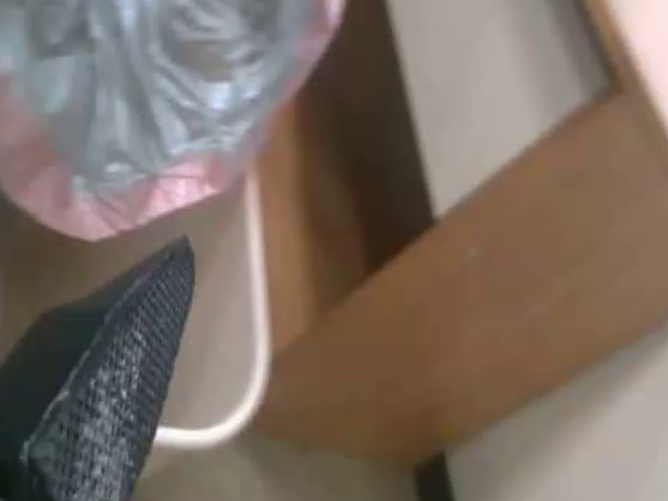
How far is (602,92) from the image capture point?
1.238 feet

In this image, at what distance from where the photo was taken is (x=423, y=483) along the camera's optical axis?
0.778m

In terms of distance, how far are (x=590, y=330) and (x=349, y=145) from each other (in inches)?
16.13

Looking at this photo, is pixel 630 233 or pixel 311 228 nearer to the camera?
pixel 630 233

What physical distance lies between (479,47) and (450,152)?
7.1cm

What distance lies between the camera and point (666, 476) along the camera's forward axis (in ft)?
1.861

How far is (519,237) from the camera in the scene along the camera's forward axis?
0.468 metres

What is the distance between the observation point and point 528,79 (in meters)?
0.420

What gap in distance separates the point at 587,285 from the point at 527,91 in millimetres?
189

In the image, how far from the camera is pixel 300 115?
2.599 feet

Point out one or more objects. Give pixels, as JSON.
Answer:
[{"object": "bag", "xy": [96, 12]}]

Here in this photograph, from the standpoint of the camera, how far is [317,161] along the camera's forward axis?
78.9cm

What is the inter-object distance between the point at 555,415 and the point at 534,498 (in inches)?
3.01

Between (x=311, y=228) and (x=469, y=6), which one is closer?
(x=469, y=6)

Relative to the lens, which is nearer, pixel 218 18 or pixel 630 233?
pixel 218 18

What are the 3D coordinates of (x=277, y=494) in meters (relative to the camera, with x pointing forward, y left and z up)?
(0.602, 0.056, -0.186)

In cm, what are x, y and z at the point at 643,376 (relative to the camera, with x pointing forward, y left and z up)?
(60.6, -33.7, -10.3)

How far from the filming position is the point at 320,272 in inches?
27.94
